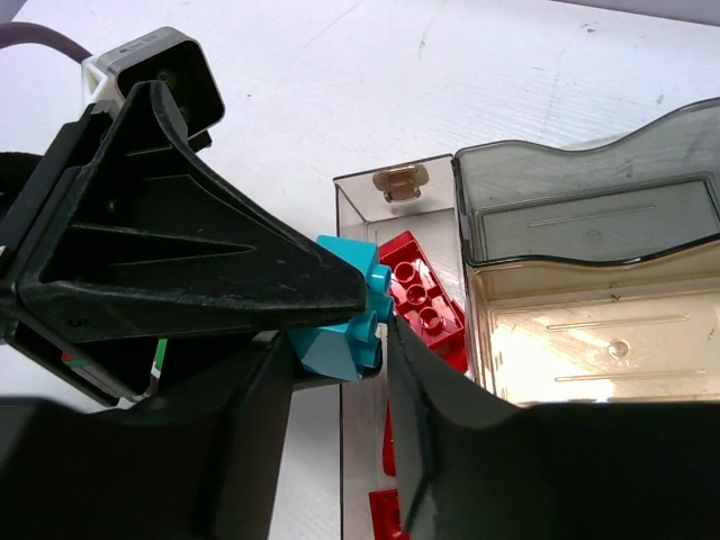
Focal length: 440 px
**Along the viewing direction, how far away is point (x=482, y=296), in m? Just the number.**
0.269

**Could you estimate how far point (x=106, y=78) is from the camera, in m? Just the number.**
0.181

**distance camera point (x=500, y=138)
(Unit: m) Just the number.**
0.333

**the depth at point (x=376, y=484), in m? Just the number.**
0.282

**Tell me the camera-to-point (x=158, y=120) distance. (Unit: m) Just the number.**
0.145

